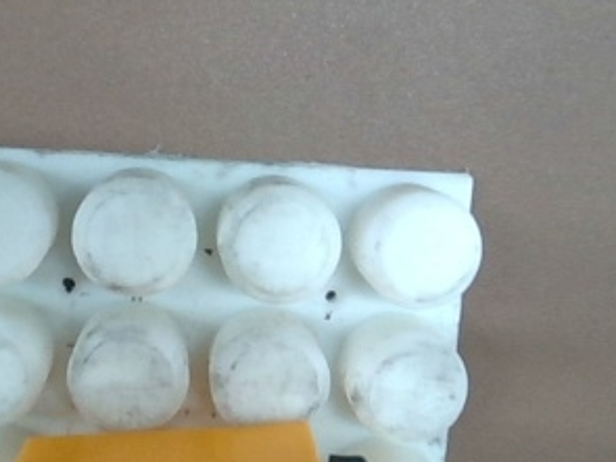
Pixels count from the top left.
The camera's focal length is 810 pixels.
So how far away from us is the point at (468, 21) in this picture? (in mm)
Approximately 201 millimetres.

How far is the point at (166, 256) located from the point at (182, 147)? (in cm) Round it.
Approximately 3 centimetres.

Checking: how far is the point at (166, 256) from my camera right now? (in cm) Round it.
Approximately 18 centimetres.

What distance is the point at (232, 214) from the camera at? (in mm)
Approximately 180 millimetres.

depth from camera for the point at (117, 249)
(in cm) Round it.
Approximately 18 centimetres.

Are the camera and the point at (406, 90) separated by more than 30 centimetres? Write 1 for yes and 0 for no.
0

